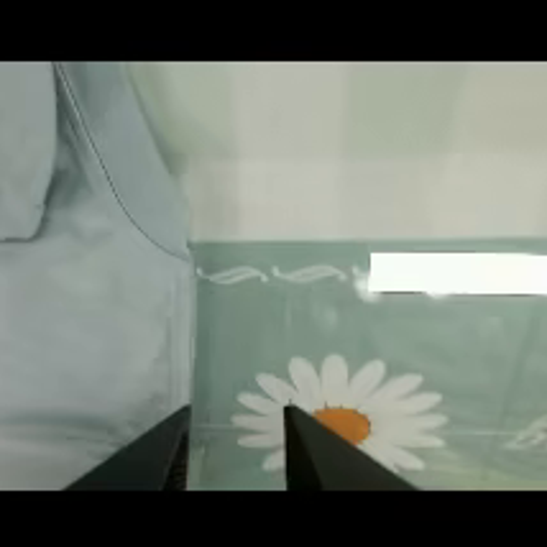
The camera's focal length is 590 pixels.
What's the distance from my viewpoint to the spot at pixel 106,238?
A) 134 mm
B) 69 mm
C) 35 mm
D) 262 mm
D
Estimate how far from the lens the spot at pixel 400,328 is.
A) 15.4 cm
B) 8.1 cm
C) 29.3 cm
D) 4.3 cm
C
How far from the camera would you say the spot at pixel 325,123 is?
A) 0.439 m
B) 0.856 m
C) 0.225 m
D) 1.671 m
C
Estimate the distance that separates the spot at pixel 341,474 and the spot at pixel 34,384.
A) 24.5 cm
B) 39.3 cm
A
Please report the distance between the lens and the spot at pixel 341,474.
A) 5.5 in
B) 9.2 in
A
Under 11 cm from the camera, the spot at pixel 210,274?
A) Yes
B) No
B
